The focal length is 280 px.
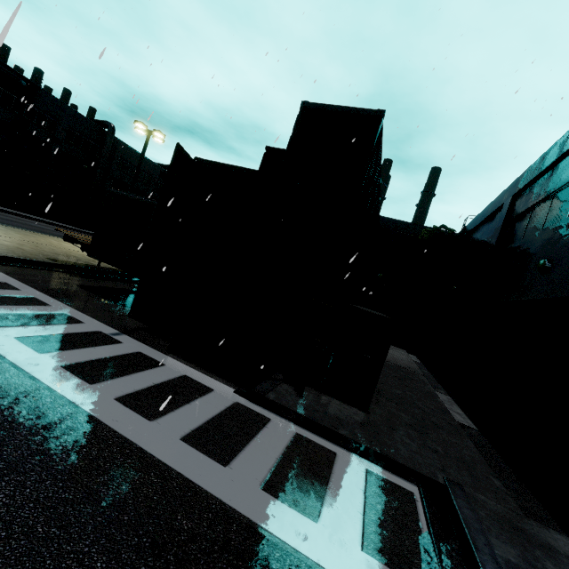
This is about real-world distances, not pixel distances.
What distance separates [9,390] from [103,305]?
6090 millimetres

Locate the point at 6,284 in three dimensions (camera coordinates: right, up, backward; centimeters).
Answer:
(-840, 1, -860)

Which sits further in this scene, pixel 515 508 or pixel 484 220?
pixel 484 220

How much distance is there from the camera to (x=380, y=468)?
5371 mm

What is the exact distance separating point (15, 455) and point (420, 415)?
8.98m

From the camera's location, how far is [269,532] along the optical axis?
3262mm

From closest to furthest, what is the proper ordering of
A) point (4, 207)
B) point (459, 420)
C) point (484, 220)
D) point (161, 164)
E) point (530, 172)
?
point (459, 420) → point (530, 172) → point (484, 220) → point (4, 207) → point (161, 164)

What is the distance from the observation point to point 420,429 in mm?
7289

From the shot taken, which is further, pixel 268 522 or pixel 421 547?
pixel 421 547

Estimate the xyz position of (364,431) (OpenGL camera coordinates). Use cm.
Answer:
(173, -316, -612)

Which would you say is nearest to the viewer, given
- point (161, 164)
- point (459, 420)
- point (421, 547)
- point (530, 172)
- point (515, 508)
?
point (421, 547)

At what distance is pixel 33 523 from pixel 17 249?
14.7m

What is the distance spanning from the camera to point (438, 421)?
842 cm

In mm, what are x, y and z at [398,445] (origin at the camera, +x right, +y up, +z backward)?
(2402, -3392, -5980)

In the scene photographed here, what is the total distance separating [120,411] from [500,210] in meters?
19.4

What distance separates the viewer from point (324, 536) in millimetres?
3457

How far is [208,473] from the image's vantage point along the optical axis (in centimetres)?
384

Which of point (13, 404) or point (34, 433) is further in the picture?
point (13, 404)

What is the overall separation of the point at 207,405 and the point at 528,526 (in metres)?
5.74

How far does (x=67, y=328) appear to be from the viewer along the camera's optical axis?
690 centimetres

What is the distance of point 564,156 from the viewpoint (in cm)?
1028

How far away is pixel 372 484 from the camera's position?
4.78 metres

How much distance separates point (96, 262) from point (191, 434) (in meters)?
15.6
